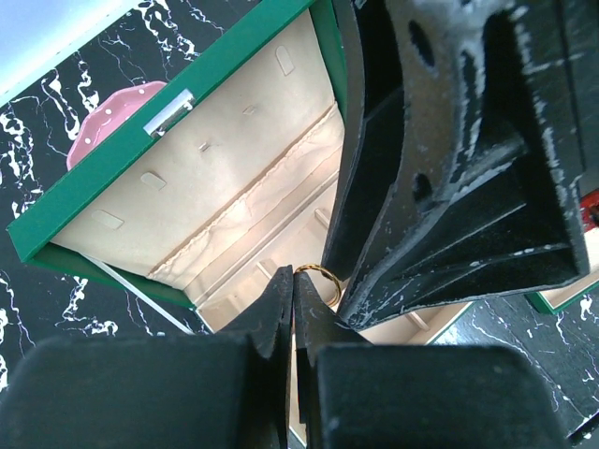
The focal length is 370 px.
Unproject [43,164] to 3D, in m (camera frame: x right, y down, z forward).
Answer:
(-0.328, -0.081, 0.459)

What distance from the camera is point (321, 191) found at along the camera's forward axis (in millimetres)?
354

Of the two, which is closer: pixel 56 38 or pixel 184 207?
pixel 184 207

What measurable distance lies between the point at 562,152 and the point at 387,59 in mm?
49

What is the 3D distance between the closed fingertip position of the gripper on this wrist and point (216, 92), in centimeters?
14.0

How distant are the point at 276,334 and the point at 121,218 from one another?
0.21 metres

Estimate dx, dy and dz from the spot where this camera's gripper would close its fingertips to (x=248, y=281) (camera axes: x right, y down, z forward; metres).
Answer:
(-0.055, 0.039, 0.250)

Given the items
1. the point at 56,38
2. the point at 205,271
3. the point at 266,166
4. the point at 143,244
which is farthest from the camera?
the point at 56,38

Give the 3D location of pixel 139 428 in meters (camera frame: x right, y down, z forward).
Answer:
(-0.013, 0.016, 0.029)

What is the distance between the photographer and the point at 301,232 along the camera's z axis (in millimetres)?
402

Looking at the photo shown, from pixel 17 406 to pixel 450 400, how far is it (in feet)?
0.12

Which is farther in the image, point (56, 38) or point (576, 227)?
point (56, 38)

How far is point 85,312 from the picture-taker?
42.0cm

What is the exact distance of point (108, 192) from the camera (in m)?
0.23

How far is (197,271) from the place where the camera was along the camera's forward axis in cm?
34.9

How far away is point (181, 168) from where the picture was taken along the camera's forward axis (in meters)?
0.25

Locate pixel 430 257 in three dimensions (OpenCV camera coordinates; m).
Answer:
(0.039, 0.009, 0.109)

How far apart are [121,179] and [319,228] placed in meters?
0.22

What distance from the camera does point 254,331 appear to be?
8.0 centimetres

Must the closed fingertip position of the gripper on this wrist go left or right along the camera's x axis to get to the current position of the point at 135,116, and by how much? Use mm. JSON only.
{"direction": "left", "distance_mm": 91}

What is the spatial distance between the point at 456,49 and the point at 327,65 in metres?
0.25

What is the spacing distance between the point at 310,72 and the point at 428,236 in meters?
0.21

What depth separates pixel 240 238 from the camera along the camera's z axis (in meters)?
0.35

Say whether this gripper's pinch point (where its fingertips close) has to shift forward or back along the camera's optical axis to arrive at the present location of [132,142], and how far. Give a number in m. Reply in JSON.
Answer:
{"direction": "forward", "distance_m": 0.051}

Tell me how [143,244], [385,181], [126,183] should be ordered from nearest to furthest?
[385,181] → [126,183] → [143,244]

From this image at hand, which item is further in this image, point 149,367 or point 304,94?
point 304,94

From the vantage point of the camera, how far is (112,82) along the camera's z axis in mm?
469
